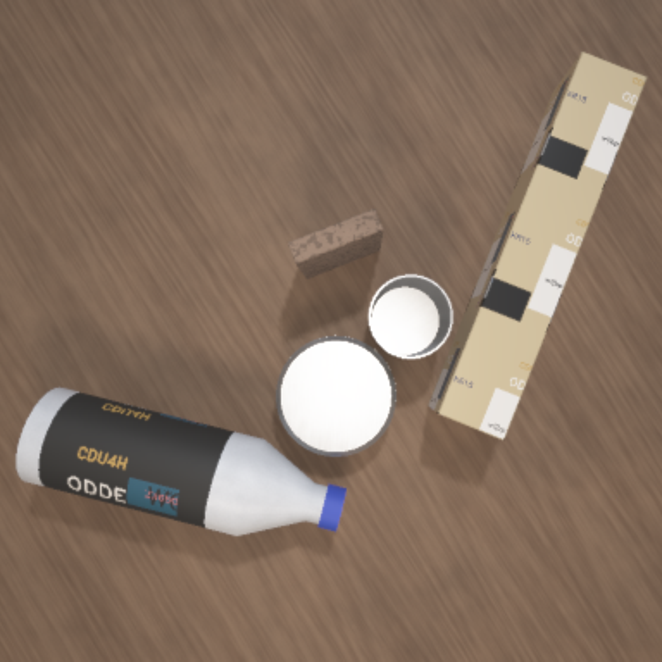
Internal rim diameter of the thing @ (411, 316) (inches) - 2.1 inches
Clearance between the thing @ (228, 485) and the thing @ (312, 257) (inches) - 4.7 inches
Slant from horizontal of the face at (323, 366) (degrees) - 0°
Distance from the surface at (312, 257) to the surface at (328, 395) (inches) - 4.0 inches
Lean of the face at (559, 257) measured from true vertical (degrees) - 90°
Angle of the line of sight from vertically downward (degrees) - 4°
